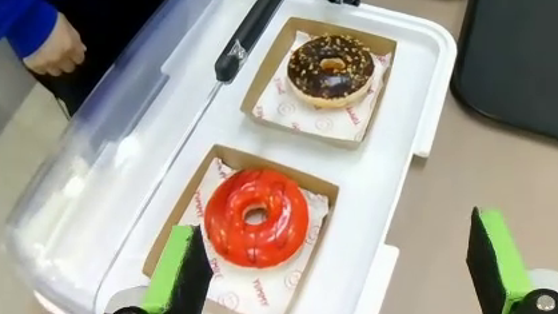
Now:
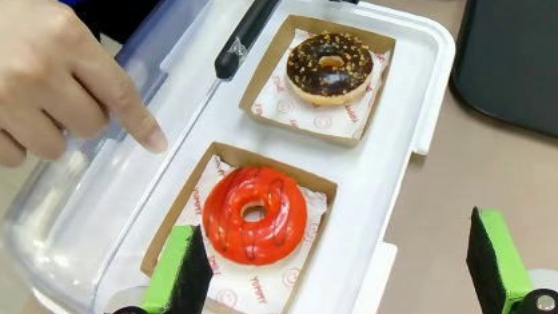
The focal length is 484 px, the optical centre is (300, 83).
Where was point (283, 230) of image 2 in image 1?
[285, 232]
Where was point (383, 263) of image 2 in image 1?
[385, 266]
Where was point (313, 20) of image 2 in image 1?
[314, 23]
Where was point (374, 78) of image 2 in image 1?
[375, 80]
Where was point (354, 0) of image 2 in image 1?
[355, 2]
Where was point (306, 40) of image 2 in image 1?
[307, 43]
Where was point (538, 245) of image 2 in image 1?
[540, 246]
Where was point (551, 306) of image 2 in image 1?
on the gripper
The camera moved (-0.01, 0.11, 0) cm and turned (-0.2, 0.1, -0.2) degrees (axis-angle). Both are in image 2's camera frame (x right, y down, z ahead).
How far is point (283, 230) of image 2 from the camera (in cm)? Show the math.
Same point in image 1: (285, 232)
Lens distortion: small
With the camera's turn undone = (285, 232) rotated by (0.2, -0.1, 0.2) degrees = (284, 230)
Parallax in x = 284 - 283 = 1 px, too small to triangulate
Depth: about 39.6 cm
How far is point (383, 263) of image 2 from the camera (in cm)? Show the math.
Same point in image 1: (385, 266)
Lens distortion: too large to triangulate
Depth: about 38.5 cm
